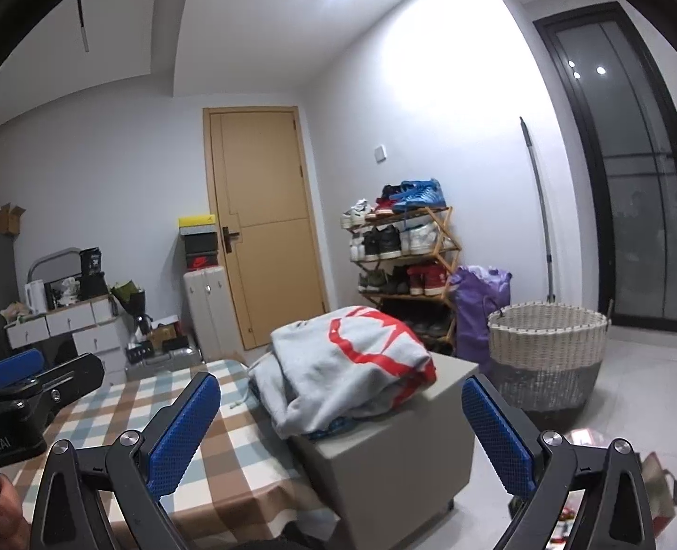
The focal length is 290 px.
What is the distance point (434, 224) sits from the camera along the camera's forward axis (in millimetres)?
1211

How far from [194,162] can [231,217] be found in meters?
0.538

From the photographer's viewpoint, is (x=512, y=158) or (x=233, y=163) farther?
(x=233, y=163)

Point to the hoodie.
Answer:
(348,364)

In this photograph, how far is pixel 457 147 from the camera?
1195 mm

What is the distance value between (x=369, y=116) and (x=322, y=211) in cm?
95.1

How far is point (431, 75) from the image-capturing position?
3.910 feet

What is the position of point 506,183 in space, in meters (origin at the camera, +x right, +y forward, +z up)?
(0.703, 1.028, 0.391)

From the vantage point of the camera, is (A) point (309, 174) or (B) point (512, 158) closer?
(B) point (512, 158)

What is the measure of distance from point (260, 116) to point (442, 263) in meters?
1.934

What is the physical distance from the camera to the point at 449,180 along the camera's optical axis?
50.49 inches

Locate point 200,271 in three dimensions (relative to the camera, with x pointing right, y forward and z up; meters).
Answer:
(-0.851, 1.651, 0.030)

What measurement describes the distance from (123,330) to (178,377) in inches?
44.19

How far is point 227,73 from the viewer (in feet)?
5.688

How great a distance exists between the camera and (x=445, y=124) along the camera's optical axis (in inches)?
47.87

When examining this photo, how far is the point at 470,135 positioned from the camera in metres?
1.117

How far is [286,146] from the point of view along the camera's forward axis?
2.289 meters
